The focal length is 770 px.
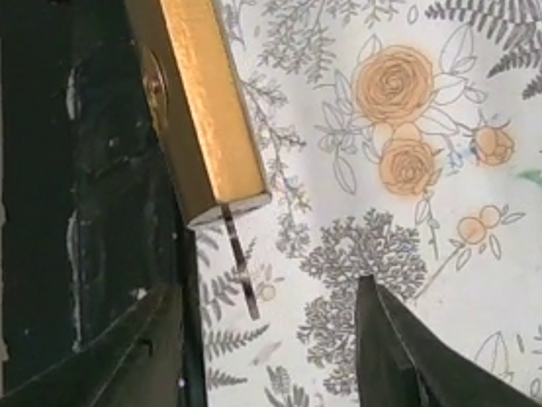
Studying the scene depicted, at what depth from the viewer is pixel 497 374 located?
1.053 feet

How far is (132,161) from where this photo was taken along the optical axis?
42.9 centimetres

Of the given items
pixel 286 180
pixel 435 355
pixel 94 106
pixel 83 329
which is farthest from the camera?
pixel 94 106

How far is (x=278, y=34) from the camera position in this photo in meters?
0.401

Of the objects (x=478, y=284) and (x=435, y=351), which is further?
(x=478, y=284)

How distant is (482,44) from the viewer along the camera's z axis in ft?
1.153

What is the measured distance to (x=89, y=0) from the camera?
46.6 centimetres

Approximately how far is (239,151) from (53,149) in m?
0.349

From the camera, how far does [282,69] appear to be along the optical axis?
395 mm

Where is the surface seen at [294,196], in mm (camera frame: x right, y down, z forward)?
(12, -3, 378)

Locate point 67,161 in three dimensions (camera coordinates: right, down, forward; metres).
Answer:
(-0.118, -0.024, 0.447)

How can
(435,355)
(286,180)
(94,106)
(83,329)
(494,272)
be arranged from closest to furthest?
1. (435,355)
2. (494,272)
3. (286,180)
4. (83,329)
5. (94,106)

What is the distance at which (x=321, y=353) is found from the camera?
35.7cm

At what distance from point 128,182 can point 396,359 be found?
1.113ft

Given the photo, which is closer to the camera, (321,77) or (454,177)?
(454,177)

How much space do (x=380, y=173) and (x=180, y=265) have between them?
0.116m

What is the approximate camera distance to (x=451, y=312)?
0.334 m

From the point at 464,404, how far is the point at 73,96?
0.402m

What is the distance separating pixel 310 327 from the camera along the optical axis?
1.186ft

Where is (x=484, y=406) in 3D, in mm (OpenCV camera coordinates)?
(24, 23, 87)

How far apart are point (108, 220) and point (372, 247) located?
0.155 meters

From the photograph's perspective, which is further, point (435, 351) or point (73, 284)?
point (73, 284)

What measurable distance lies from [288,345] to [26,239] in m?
0.178
